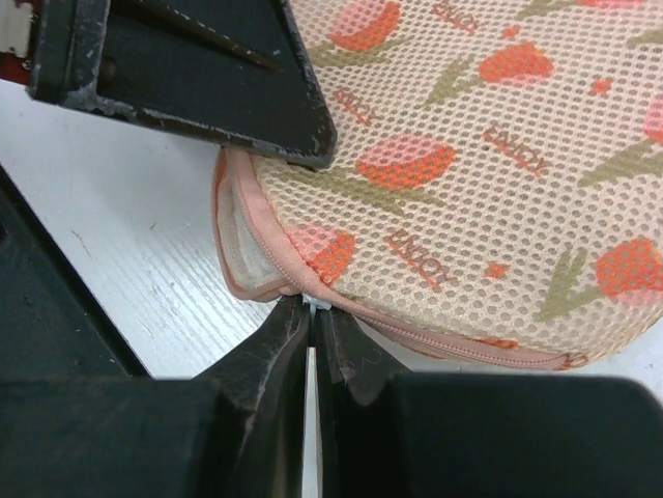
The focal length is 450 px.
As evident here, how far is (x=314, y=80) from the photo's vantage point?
5.21 inches

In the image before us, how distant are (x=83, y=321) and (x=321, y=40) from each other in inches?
6.43

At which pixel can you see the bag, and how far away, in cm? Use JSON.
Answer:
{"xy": [526, 136], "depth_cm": 14.3}

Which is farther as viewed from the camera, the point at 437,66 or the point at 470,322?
the point at 437,66

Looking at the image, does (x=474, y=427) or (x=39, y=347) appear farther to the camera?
(x=39, y=347)

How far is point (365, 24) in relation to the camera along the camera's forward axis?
166 millimetres

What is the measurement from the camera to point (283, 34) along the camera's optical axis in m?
0.122

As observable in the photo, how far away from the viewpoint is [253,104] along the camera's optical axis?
0.122 meters

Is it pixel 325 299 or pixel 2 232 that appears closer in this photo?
pixel 325 299

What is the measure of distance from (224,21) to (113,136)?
0.139 m

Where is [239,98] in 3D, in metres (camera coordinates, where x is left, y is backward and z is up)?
(0.024, -0.118, 0.040)

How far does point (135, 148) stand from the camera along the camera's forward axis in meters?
0.218

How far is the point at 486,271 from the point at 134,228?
0.162 m

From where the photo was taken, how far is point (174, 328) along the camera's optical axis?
20.4 centimetres

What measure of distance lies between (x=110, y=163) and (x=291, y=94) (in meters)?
0.132

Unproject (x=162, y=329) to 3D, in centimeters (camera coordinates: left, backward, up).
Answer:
(7.8, -20.4, -3.7)

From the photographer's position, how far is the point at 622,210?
13.1cm

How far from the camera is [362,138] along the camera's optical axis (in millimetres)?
151
